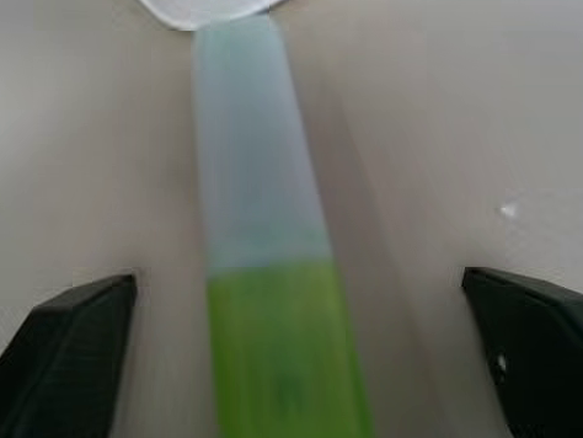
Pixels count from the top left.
<question>Who's farther from the camera here, the spot at [204, 4] or the green marker seen at [266, 272]?
1) the green marker seen at [266, 272] 2) the spot at [204, 4]</question>
<answer>2</answer>
<question>From the camera, how far is the spot at [381, 271]?
1) 18.7 cm 2) 10.6 cm</question>
<answer>2</answer>
<question>depth of the spot at [237, 79]
1) 19.4 cm 2) 7.1 cm 3) 11.8 cm 4) 31.9 cm</question>
<answer>3</answer>
<question>Where along the depth axis is the spot at [560, 266], counting from the camera?
1) 17.0 cm 2) 10.8 cm 3) 6.9 cm</question>
<answer>2</answer>
